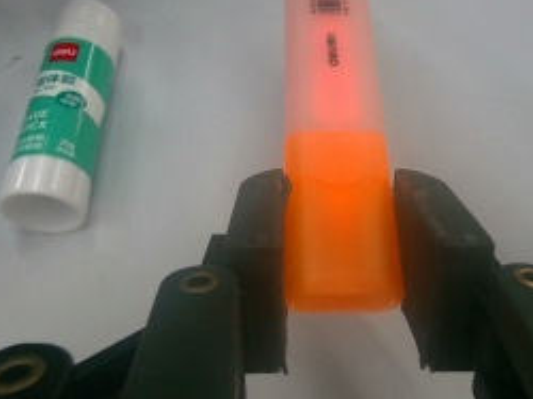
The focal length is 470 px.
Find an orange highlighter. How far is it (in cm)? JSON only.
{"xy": [342, 263], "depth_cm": 8.5}
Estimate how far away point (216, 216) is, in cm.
15.8
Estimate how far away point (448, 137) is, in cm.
17.3
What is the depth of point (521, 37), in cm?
20.1
